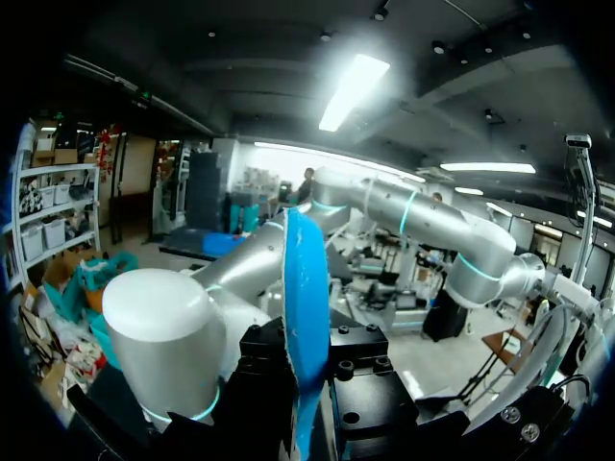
Which has the larger depth value, the spot at pixel [231, 162] or the spot at pixel [262, 108]?
The spot at pixel [231, 162].
What's the additional depth of the spot at pixel [294, 116] compared with the spot at pixel [197, 162] (cm)?
256cm.
Identify the one closer to the camera: the spot at pixel [364, 157] or the spot at pixel [187, 105].
The spot at pixel [187, 105].
In this picture, how far from the camera is the spot at pixel [283, 158] (cm)?
492cm.
Kindly provide the distance between the spot at pixel [231, 162] and the spot at pixel [197, 162]. Report lengths in cm.
373cm.
